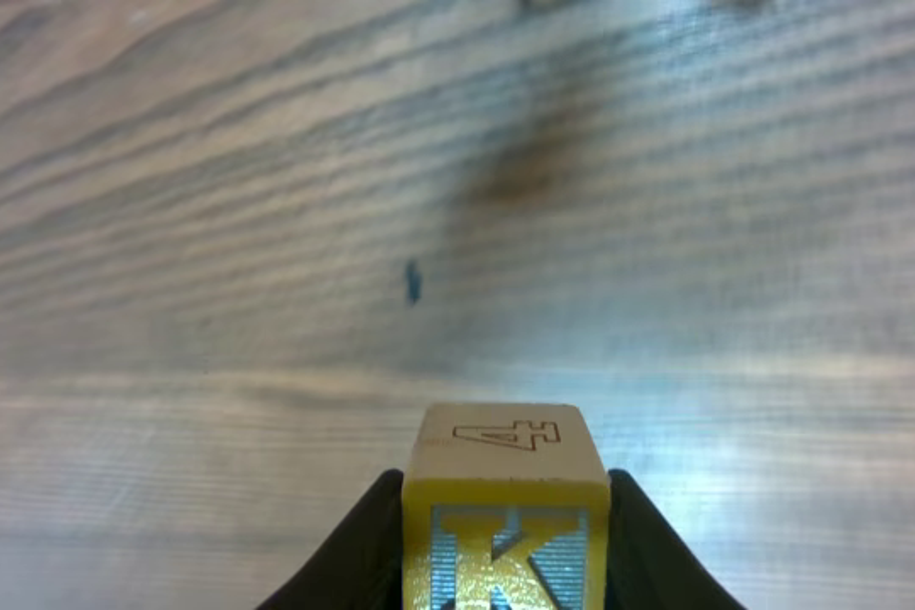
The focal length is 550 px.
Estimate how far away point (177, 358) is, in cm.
19.6
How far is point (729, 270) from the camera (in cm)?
15.7
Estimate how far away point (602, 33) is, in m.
0.140
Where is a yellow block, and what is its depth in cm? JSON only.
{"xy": [507, 497], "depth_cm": 8.1}
